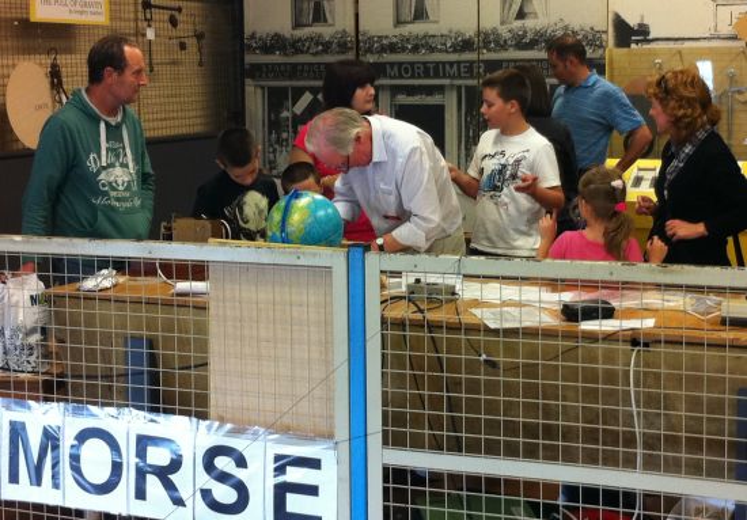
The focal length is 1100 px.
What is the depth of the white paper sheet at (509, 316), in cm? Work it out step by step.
Edge pixels: (477, 317), (556, 318)
Actual span ≈ 18.5 cm
Span in pixels = √((556 − 477)² + (318 − 317)²) = 79 px
Depth = focal length × actual span ÷ span in pixels = 1100 × 18.5 ÷ 79 = 257.6 cm
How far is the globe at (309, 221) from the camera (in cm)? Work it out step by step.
Edge pixels: (267, 221), (343, 221)
Actual span ≈ 20.4 cm
Span in pixels = 343 − 267 = 76 px
Depth = focal length × actual span ÷ span in pixels = 1100 × 20.4 ÷ 76 = 295.3 cm
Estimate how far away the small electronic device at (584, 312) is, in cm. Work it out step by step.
Edge pixels: (560, 313), (615, 308)
Actual span ≈ 12.5 cm
Span in pixels = √((615 − 560)² + (313 − 308)²) = 55 px
Depth = focal length × actual span ÷ span in pixels = 1100 × 12.5 ÷ 55 = 250.0 cm
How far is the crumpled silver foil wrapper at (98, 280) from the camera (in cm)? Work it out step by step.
Edge pixels: (78, 288), (117, 275)
Actual span ≈ 11.6 cm
Span in pixels = √((117 − 78)² + (288 − 275)²) = 41 px
Depth = focal length × actual span ÷ span in pixels = 1100 × 11.6 ÷ 41 = 311.2 cm
